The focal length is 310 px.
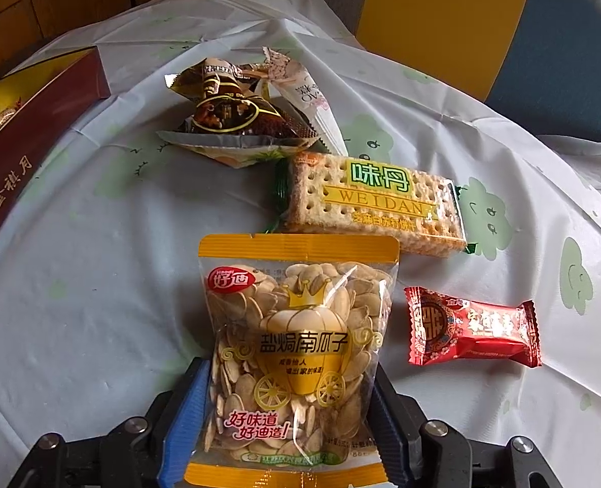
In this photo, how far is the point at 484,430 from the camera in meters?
0.106

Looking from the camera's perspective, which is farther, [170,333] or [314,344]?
[170,333]

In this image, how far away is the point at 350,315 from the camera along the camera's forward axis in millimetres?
105

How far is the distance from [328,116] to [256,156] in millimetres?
42

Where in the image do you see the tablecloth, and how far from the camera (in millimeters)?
[59,285], 121 millimeters

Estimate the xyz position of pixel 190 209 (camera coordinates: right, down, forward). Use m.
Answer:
(-0.055, -0.019, 0.152)

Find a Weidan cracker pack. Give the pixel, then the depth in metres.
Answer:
[370,201], 0.144 metres

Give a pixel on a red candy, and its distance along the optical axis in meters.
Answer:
(472, 327), 0.119 meters

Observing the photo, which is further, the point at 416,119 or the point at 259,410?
the point at 416,119

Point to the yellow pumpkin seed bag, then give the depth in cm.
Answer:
(295, 350), 9.7 cm

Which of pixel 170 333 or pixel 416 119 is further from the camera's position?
pixel 416 119

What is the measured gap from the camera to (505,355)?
0.121 m

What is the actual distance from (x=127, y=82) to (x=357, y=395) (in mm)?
299

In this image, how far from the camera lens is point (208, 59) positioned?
0.550 ft

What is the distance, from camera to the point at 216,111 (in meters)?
0.141

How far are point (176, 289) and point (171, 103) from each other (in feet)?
0.501

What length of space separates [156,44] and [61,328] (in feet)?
1.084

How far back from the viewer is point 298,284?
0.358ft

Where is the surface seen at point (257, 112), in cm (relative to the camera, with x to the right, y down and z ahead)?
(-2.0, -6.4, 14.2)

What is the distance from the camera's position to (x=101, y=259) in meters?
0.131

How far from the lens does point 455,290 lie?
14.4cm
